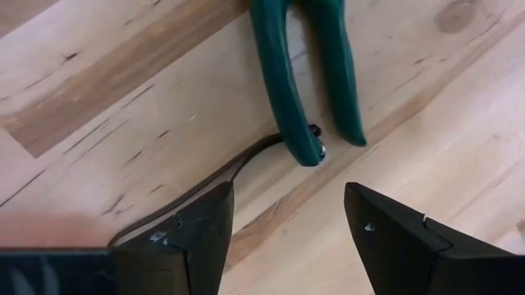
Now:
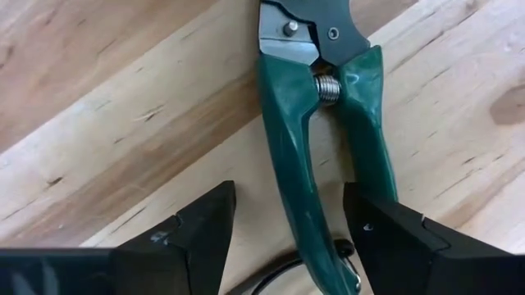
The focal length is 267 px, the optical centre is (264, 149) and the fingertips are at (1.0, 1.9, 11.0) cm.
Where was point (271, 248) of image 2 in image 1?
[259, 128]
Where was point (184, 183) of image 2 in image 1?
[186, 64]
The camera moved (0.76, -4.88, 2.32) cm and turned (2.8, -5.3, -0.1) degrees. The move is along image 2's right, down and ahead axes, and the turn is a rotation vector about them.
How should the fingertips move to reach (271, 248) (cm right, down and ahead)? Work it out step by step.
Match in image 1: (259, 128)
Lens distortion: small
With the camera's turn undone = (259, 128) rotated by (-2.8, 5.3, 0.1) degrees = (284, 141)
Shift in y = 141 - 248 = -107 px
Pixels from centre = 141 - 149 = -8 px
Depth = (focal length × move down - pixels from centre × move ahead) / shift = (267 × (-4.88) - (-8) × 2.32) / (-107) = (-1302.96 - (-18.56)) / (-107) = -1284.4 / (-107) = 12.0 cm
Right of the camera = (x - centre x) × depth / focal length = (271 - 264) × 12.0 / 267 = 0.3 cm
Down from the camera = (y - centre y) × depth / focal length = (248 - 149) × 12.0 / 267 = 4.4 cm
Offset = (right, down, depth) - fingertips = (0.3, 4.4, 12.0) - (1.0, 1.9, 11.0) = (-0.7, 2.5, 1.0) cm
Between the fingers? no
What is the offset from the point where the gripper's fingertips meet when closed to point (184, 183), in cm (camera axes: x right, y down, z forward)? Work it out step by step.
Match in image 1: (186, 64)
Lens distortion: small
With the camera's turn undone = (186, 64) rotated by (-2.8, 5.3, 0.1) degrees = (213, 80)
Shift in y = 80 - 183 = -103 px
Pixels from centre = 80 - 149 = -69 px
Depth = (focal length × move down - pixels from centre × move ahead) / shift = (267 × (-4.88) - (-69) × 2.32) / (-103) = (-1302.96 - (-160.08)) / (-103) = -1142.88 / (-103) = 11.1 cm
Right of the camera = (x - centre x) × depth / focal length = (184 - 264) × 11.1 / 267 = -3.3 cm
Down from the camera = (y - centre y) × depth / focal length = (183 - 149) × 11.1 / 267 = 1.4 cm
Offset = (right, down, depth) - fingertips = (-3.3, 1.4, 11.1) - (1.0, 1.9, 11.0) = (-4.3, -0.5, 0.1) cm
Between the fingers? maybe
